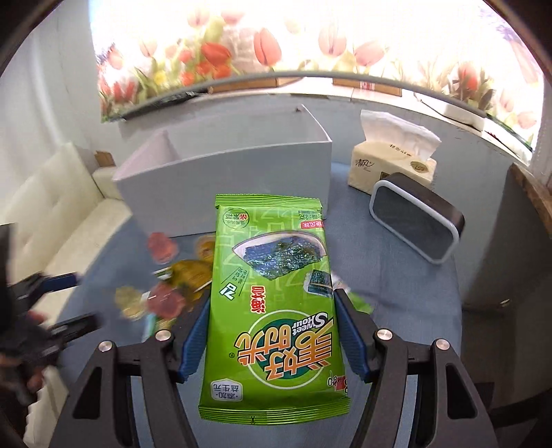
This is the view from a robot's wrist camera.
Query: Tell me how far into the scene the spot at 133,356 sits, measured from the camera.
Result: Approximately 6.2 cm.
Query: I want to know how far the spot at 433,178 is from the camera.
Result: Looks like 24.0 cm.
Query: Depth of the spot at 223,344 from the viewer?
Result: Approximately 9.4 cm.
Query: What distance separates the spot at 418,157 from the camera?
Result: Its depth is about 25.5 cm.
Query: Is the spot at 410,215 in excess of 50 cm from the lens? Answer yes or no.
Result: No.
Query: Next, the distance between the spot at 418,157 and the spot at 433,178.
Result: Straight line: 4.2 cm.
